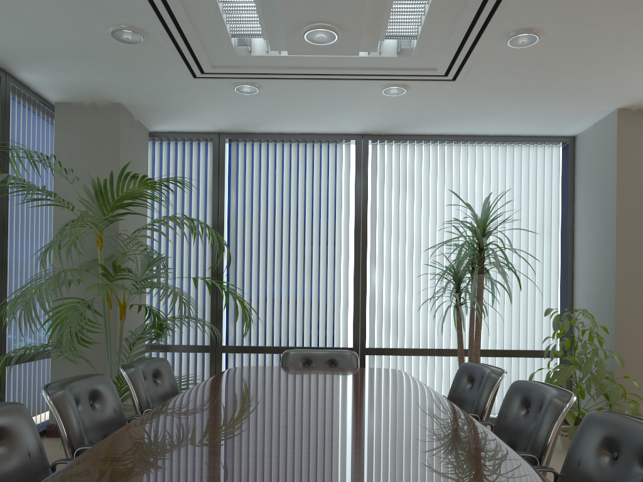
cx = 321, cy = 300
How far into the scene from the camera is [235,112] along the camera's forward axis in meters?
5.22

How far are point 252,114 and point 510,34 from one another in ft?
8.25

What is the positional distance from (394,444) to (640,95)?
14.0 ft

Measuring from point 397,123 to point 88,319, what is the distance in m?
3.42

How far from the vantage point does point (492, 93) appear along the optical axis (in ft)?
15.4

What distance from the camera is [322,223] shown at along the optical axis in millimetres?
5971

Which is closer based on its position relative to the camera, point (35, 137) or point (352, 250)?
point (35, 137)

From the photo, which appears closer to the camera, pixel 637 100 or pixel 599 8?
pixel 599 8

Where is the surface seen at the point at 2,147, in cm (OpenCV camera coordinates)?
(-249, -119, 432)

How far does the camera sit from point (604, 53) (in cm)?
391

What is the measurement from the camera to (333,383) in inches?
135

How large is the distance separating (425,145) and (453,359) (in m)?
2.32

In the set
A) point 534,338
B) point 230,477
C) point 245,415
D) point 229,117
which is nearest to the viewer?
point 230,477

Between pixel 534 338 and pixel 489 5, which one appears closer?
pixel 489 5

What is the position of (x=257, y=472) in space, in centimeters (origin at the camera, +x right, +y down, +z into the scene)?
(-19, 51, 164)

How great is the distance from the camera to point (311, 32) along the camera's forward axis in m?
3.23

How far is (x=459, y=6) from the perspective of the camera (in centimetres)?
332

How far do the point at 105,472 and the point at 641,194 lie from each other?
16.7ft

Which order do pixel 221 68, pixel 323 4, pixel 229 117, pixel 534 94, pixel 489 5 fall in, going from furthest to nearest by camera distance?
pixel 229 117, pixel 534 94, pixel 221 68, pixel 489 5, pixel 323 4

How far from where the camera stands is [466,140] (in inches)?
230

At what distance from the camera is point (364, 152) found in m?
5.85

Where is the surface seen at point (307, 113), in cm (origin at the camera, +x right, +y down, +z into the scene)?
(-13, -176, 523)

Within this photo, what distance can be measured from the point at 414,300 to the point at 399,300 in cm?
16
